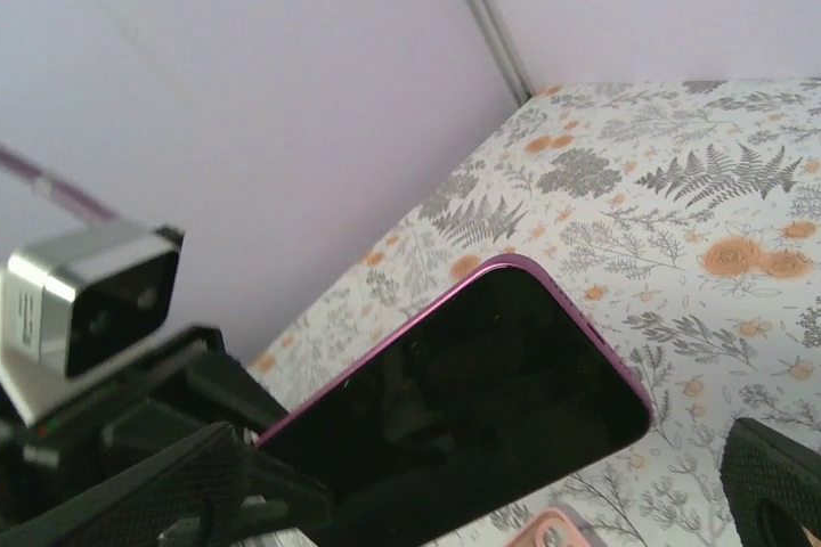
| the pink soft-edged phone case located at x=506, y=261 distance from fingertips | 5.4 cm |
